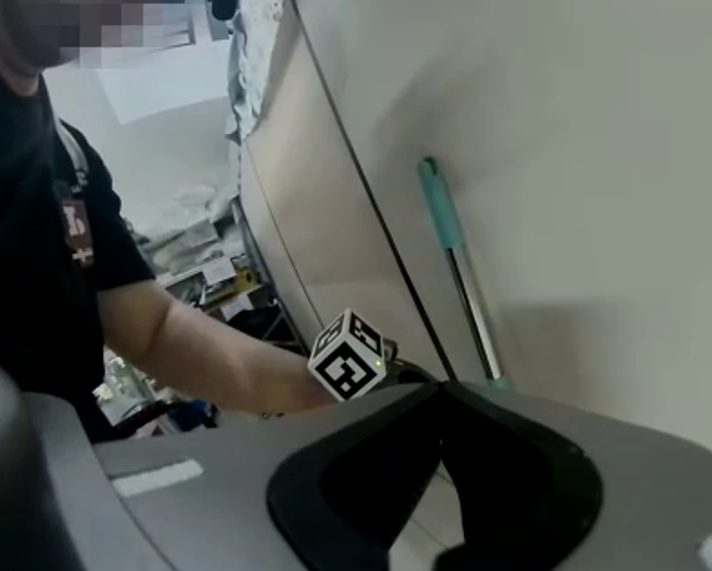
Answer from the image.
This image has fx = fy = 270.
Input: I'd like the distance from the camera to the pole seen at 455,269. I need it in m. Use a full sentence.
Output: The depth of the pole seen at 455,269 is 0.285 m.
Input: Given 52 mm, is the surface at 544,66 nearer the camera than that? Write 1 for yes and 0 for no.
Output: 0
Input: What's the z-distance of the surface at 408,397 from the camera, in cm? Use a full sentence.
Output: The estimated depth of the surface at 408,397 from the camera is 10.1 cm.
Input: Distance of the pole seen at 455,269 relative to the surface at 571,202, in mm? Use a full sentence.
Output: As the crow flies, the surface at 571,202 to the pole seen at 455,269 is 150 mm.
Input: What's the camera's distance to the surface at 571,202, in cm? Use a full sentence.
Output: The range from the camera to the surface at 571,202 is 14.8 cm.
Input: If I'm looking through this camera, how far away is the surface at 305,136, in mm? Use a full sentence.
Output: Relative to the camera, the surface at 305,136 sits at a depth of 516 mm.
